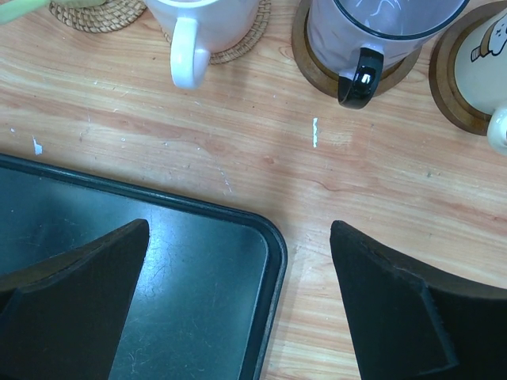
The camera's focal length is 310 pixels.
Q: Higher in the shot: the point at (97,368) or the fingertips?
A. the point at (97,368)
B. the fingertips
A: B
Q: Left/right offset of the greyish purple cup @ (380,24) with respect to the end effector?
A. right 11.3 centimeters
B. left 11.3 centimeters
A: A
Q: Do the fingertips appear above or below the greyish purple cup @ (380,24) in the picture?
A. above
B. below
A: B
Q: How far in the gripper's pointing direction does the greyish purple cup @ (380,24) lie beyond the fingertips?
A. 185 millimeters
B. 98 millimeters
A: A
